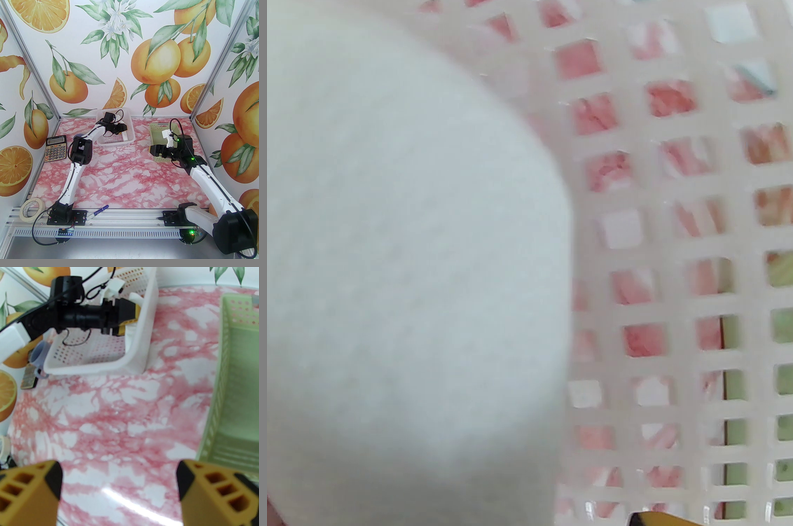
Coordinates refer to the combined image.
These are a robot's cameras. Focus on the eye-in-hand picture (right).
Tell me how to nudge the arm so it's aiming right at the paper napkin at (356, 276). Roughly is fine. Don't use digits.
twelve millimetres to the left, sixty-five millimetres up
For this image, determine the depth of the paper napkin at (356, 276). Roughly is fine. Don't use digits.
forty-three millimetres
